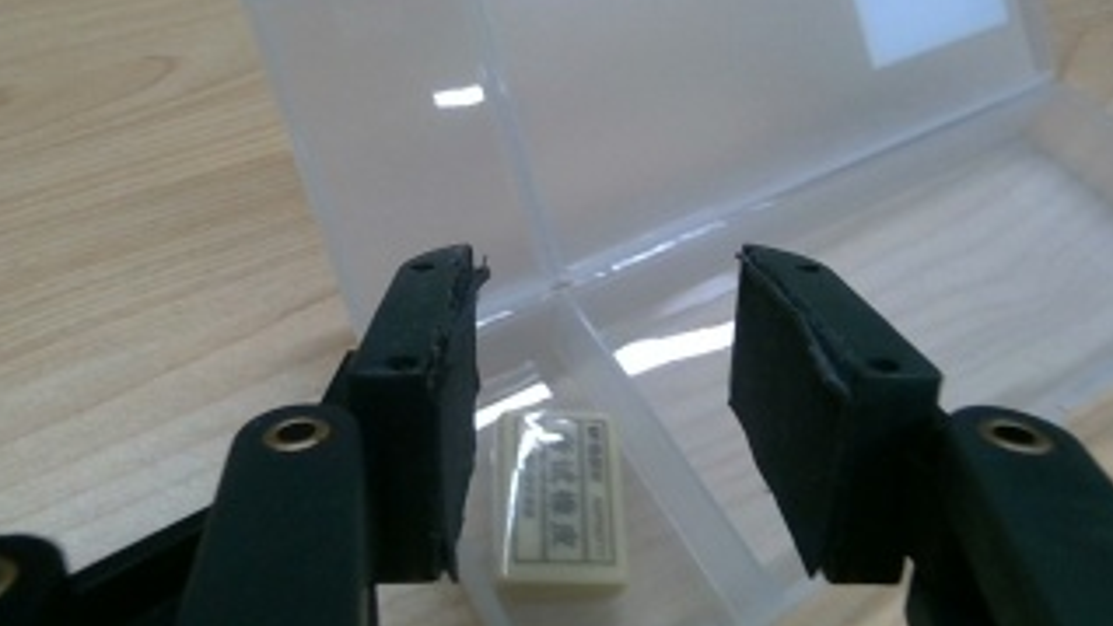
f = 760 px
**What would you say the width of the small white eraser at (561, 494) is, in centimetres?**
around 2 cm

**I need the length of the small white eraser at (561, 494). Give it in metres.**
around 0.03 m

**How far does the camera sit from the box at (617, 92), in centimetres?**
around 16 cm

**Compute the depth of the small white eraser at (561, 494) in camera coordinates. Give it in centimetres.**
around 14 cm

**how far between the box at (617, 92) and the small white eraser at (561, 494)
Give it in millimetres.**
around 85 mm

